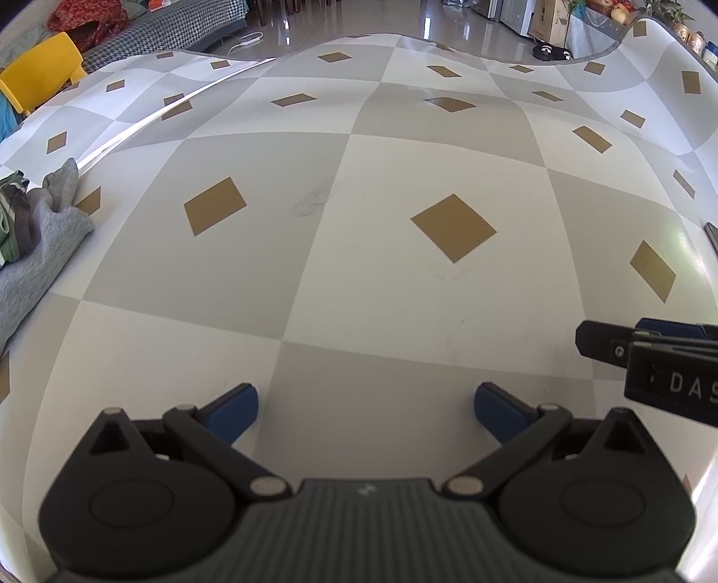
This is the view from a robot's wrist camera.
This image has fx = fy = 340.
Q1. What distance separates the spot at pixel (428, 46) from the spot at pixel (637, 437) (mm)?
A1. 689 mm.

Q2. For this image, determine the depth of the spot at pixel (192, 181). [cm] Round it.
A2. 24 cm.

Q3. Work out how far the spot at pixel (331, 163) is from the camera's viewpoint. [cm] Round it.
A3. 24 cm.

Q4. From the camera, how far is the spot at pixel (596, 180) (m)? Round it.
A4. 0.24 m.

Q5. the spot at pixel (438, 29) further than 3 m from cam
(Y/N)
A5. N.

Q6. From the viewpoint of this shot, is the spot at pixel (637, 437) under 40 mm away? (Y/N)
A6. N.

